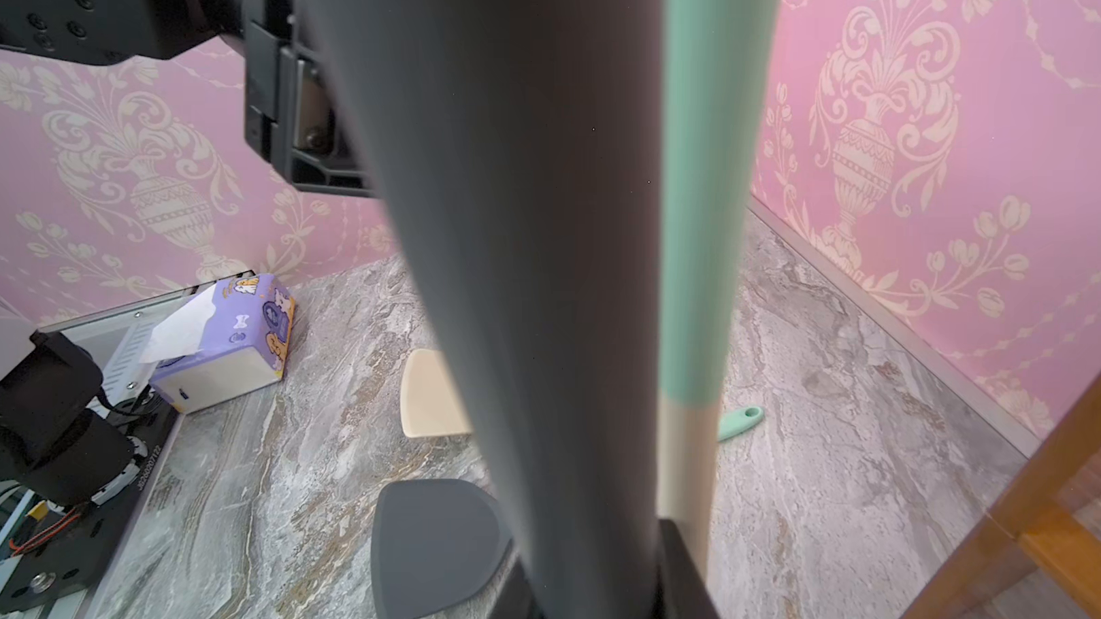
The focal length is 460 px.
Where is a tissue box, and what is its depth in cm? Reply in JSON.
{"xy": [236, 322], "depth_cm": 48.8}
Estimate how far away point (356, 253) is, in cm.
71.5
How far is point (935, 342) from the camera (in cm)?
44.4
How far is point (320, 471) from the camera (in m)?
0.417
